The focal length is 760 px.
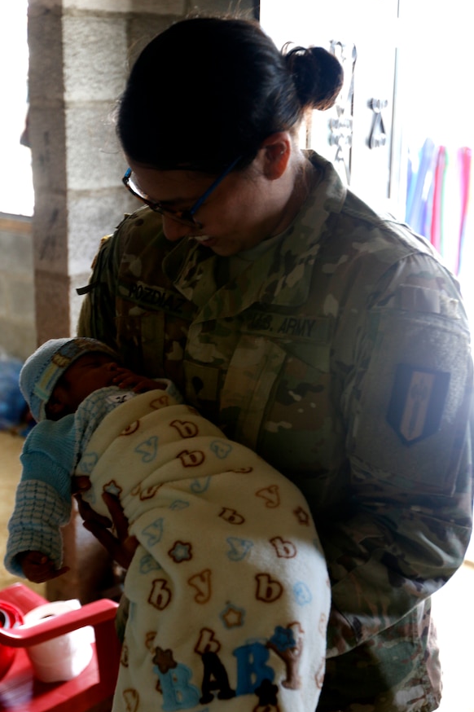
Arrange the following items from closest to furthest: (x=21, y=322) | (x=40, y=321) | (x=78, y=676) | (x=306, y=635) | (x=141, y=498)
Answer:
(x=306, y=635) < (x=141, y=498) < (x=78, y=676) < (x=40, y=321) < (x=21, y=322)

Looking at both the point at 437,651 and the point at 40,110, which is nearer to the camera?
the point at 437,651

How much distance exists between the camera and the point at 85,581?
2.51m

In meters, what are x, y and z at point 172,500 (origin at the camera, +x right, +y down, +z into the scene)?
(-0.10, 0.22, 1.13)

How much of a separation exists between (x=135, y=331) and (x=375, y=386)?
546 millimetres

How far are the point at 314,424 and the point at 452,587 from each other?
2.18 meters

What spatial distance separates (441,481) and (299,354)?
0.93 feet

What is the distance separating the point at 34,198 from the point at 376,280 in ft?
5.20

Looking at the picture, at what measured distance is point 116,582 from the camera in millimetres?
2608

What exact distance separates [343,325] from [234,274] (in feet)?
0.82

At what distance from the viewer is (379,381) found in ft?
3.44

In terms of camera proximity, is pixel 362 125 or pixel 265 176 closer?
pixel 265 176

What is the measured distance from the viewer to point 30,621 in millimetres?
2087

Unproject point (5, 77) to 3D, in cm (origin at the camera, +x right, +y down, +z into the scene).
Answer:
(-138, -166, 452)

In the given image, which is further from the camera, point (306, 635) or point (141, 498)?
point (141, 498)

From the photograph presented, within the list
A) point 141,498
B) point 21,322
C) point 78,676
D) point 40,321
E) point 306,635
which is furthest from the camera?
point 21,322

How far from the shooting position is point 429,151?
9.05 ft

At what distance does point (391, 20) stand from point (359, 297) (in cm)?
191

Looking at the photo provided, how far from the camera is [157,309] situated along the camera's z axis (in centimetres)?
138

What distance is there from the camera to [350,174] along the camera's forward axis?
2.64 m

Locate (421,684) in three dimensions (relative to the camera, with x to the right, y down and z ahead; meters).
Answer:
(0.30, 0.53, 1.22)

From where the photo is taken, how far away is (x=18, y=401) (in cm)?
433

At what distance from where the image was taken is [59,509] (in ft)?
4.51
